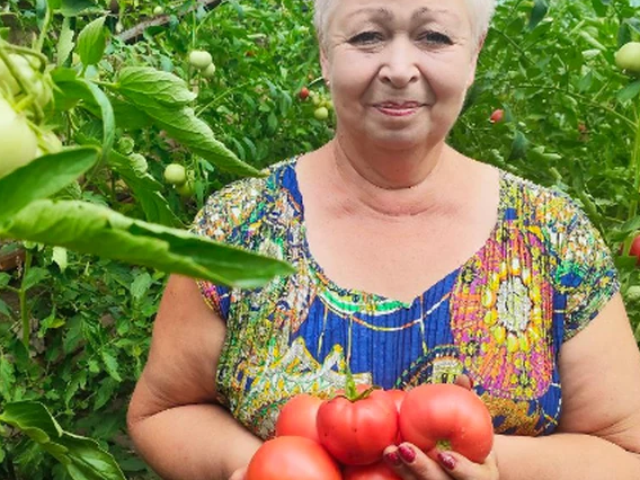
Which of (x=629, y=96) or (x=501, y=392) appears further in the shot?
(x=629, y=96)

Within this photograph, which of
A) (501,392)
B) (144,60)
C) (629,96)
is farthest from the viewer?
(144,60)

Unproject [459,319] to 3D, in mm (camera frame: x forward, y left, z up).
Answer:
(1162, -180, -103)

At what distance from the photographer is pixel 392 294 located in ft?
3.87

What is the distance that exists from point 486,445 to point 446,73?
48 centimetres

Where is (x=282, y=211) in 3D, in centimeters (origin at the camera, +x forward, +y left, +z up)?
(124, 5, 4)

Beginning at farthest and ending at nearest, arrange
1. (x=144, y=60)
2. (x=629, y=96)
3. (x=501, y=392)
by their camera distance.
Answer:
(x=144, y=60), (x=629, y=96), (x=501, y=392)

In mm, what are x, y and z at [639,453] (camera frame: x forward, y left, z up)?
(1174, -412, -276)

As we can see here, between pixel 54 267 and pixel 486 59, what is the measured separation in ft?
3.71

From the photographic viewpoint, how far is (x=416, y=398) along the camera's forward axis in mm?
923

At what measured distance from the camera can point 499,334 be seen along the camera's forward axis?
116 cm

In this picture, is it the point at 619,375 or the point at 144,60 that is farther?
the point at 144,60

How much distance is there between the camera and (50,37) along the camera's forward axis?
164 cm

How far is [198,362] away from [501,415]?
0.41m

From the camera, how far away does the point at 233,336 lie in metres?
1.19

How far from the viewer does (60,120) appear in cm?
61

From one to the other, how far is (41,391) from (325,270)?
0.81 metres

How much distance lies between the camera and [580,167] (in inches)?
80.4

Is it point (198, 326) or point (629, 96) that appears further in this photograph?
point (629, 96)

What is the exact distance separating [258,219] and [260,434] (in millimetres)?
295

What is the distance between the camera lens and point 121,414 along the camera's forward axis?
1.79 m

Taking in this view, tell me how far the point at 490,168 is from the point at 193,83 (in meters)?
1.04

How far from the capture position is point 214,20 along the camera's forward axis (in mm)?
2310
